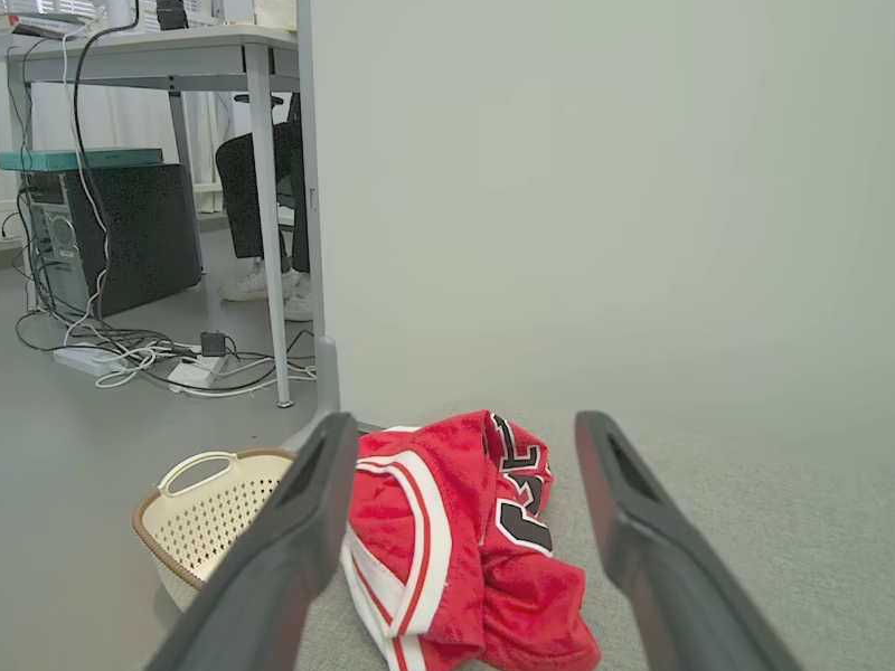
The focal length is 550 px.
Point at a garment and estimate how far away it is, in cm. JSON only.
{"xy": [465, 592], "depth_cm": 25.9}
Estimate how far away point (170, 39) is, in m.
1.026
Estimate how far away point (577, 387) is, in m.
0.883
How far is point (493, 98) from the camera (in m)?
0.768
